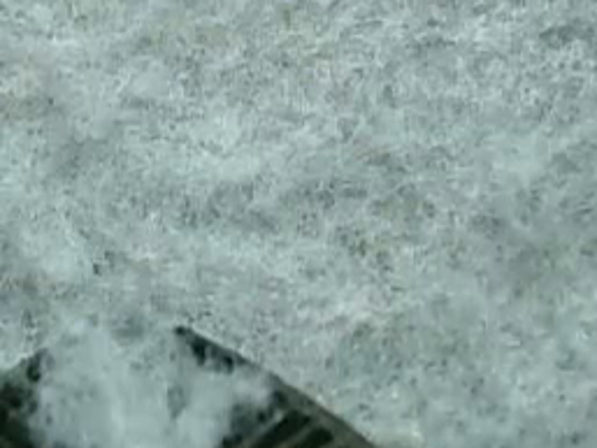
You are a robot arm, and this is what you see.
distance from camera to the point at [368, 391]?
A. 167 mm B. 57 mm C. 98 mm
A
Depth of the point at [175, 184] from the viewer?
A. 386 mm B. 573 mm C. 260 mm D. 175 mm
D
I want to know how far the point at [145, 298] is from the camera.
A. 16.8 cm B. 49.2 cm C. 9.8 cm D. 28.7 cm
A
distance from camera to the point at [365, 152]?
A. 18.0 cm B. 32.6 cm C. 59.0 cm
A
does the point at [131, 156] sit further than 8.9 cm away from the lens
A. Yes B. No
A
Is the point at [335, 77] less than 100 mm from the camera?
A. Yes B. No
B
